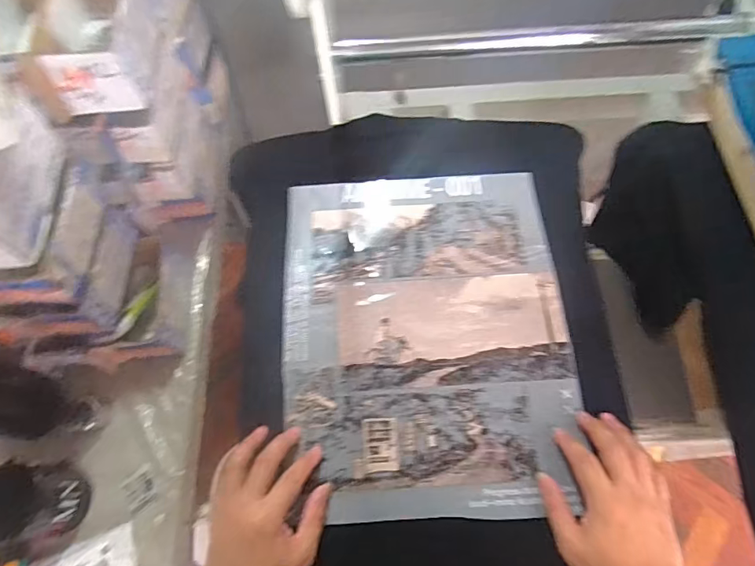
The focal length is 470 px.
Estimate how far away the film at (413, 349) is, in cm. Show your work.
Edges: (432, 177), (432, 518)
True size ≈ 38.9 cm
Size in the image = 518 - 177 = 341 px
Distance from the camera = focal length × true size / size in the image = 470 × 38.9 / 341 = 53.6 cm
